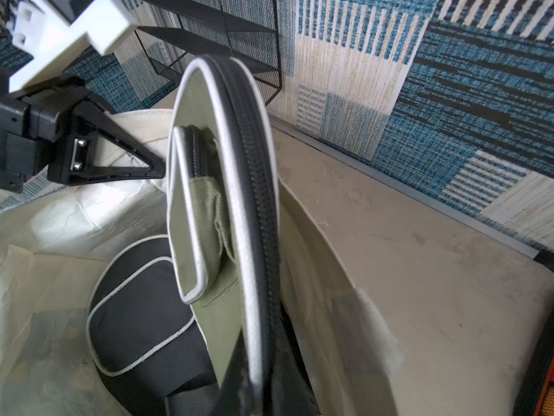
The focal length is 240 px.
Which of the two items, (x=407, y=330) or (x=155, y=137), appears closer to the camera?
(x=155, y=137)

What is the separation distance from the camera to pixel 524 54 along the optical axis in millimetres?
303

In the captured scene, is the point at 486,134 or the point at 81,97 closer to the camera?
the point at 81,97

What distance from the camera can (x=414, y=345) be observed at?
0.365 meters

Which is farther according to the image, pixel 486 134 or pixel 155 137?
pixel 486 134

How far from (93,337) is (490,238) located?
638mm

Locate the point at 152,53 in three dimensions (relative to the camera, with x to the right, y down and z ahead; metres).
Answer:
(-0.359, -0.412, 0.645)

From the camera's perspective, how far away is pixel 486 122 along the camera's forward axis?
0.370 meters

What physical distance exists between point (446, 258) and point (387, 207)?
122mm

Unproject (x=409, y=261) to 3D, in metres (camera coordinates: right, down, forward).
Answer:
(0.225, 0.085, 0.426)

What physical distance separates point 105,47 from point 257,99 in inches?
6.49

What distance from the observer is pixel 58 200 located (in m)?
0.210

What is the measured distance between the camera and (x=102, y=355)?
0.949 feet

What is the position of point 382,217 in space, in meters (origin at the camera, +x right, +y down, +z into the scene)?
(0.199, 0.017, 0.468)

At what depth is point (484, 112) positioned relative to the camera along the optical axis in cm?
36.4

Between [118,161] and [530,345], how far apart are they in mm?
572

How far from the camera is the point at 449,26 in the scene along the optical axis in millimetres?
323

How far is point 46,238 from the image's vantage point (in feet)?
0.731

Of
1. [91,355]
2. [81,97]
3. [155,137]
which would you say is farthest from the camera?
[91,355]

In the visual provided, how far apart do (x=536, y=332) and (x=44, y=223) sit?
63.7 centimetres

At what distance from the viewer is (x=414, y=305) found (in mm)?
391

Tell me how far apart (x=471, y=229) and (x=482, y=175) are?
9.0 cm

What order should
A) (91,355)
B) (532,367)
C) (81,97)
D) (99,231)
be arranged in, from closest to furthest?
(81,97) → (99,231) → (91,355) → (532,367)
